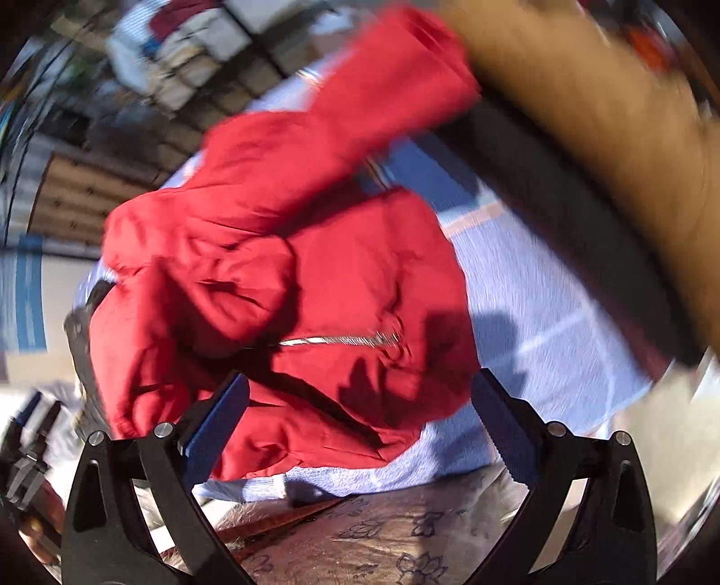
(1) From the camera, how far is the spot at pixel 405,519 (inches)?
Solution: 8.5
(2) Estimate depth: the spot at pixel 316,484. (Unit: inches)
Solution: 12.7
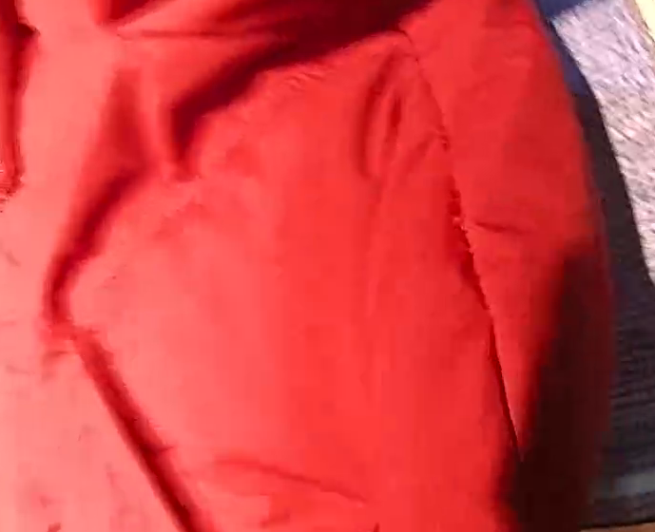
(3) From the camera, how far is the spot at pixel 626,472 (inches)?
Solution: 3.9
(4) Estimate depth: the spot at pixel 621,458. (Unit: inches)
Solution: 3.9
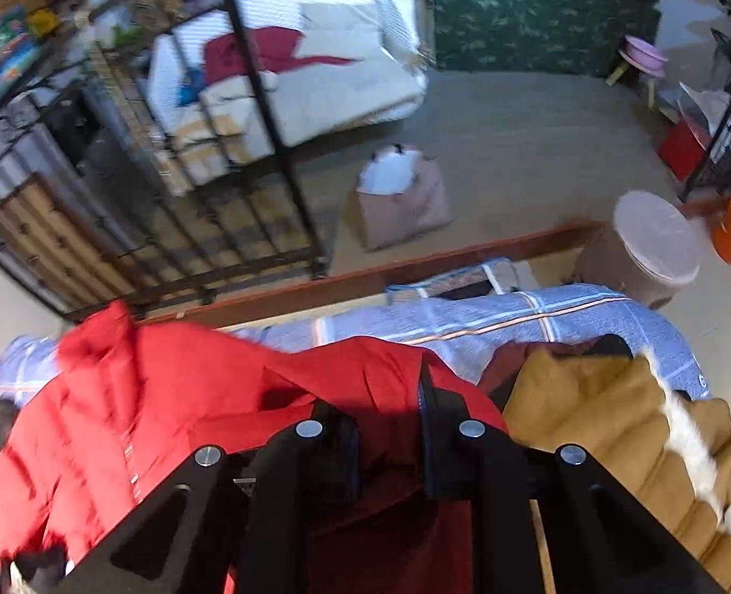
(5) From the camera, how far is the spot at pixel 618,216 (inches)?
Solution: 21.2
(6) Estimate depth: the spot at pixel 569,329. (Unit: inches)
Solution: 12.8
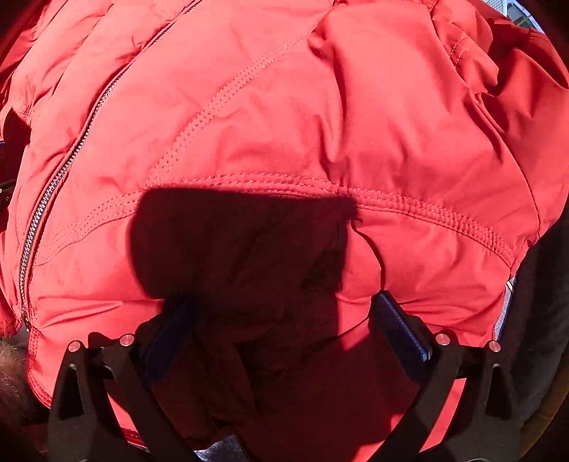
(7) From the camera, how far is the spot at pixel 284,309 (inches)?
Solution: 3.8
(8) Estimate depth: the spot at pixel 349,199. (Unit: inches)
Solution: 4.0
